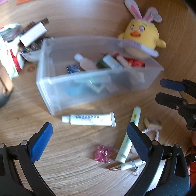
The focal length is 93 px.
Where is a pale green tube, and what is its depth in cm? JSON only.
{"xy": [126, 144], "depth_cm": 11.9}
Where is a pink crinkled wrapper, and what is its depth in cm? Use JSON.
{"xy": [103, 153], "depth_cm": 11.6}
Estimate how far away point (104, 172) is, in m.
0.102
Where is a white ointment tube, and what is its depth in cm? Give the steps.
Pixel: (90, 119)
Opposite edges: (64, 122), (115, 119)
Span in pixels = √((115 - 64)² + (122 - 119)²) = 51 px
True span ≈ 8.4 cm
Distance from the camera = focal length · true span / span in pixels = 93 · 8.4 / 51 = 15.3 cm
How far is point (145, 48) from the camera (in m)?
0.240
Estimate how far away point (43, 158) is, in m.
0.104
